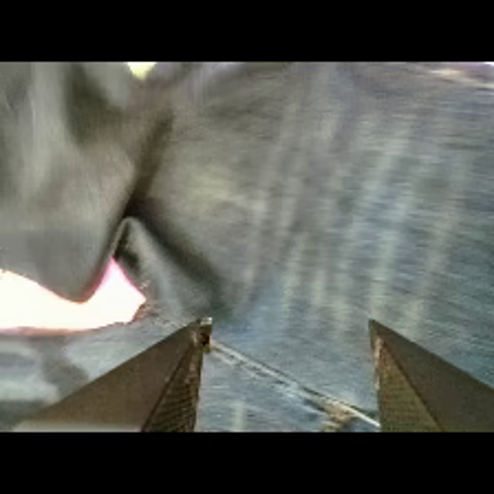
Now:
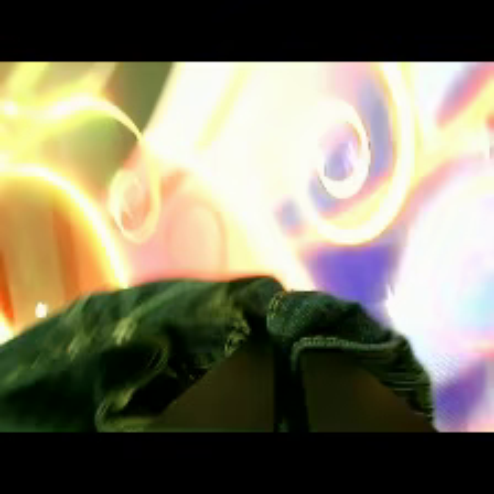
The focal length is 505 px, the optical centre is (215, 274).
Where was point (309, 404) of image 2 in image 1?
on the gripper
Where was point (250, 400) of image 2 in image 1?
on the gripper
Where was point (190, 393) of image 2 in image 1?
on the gripper
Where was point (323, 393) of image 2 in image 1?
on the gripper
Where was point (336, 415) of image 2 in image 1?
on the gripper
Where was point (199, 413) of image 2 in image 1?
on the gripper
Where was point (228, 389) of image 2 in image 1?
on the gripper
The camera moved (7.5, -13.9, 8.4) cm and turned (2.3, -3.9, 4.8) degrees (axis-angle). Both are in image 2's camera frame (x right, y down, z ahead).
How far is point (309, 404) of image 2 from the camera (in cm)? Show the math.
Match in image 1: it moves with the camera, so can't triangulate
Depth ≈ 11.1 cm
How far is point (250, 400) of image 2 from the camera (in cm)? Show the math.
Match in image 1: it moves with the camera, so can't triangulate
Depth ≈ 10.9 cm
